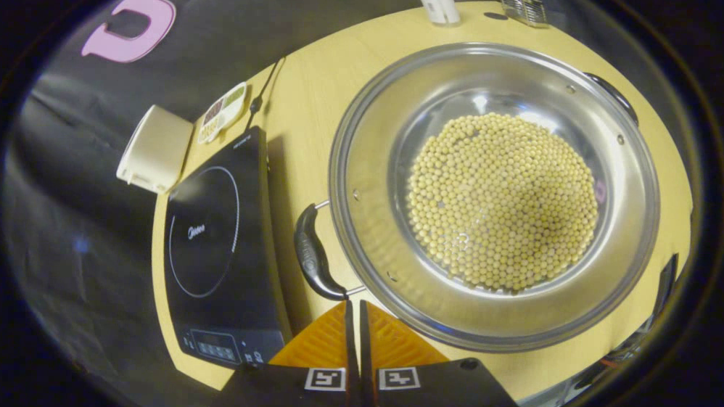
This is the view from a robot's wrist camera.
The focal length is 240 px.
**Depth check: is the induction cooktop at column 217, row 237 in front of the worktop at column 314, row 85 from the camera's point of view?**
Yes

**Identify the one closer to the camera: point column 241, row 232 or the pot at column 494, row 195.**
The pot at column 494, row 195

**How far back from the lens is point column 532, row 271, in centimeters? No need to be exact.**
16 centimeters

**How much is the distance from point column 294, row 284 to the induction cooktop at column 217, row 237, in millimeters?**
119 millimeters

